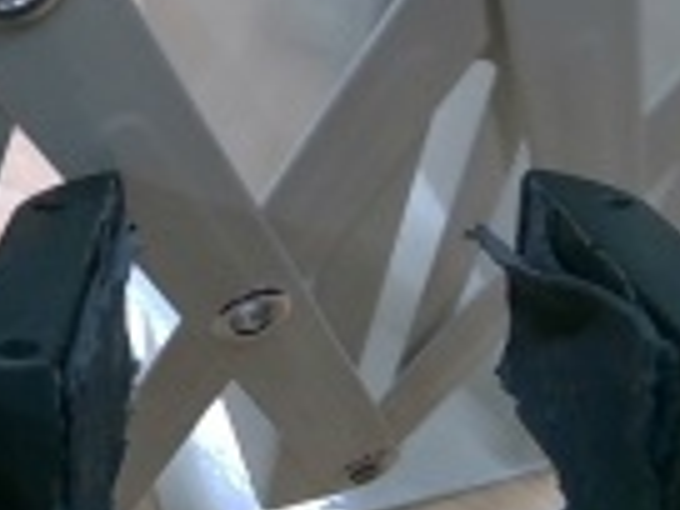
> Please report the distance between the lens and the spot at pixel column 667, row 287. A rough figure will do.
84 millimeters.
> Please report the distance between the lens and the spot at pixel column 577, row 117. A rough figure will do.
126 millimeters.
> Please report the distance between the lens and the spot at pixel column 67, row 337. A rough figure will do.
73 millimeters.
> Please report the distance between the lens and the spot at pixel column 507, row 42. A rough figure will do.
109 millimeters.
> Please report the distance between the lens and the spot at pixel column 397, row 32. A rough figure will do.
100 millimeters.
